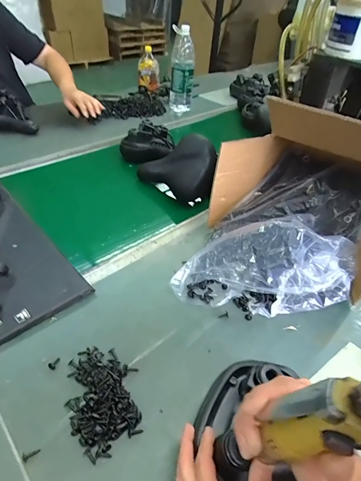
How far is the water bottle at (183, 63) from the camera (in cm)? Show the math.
Endpoints: (184, 24), (180, 113)
Real size ≈ 39.5 cm
Size in the image = √((184 − 180)² + (113 − 24)²) = 89 px
Focal length ≈ 310 px
Depth = focal length × real size ÷ size in the image = 310 × 39.5 ÷ 89 = 137.6 cm
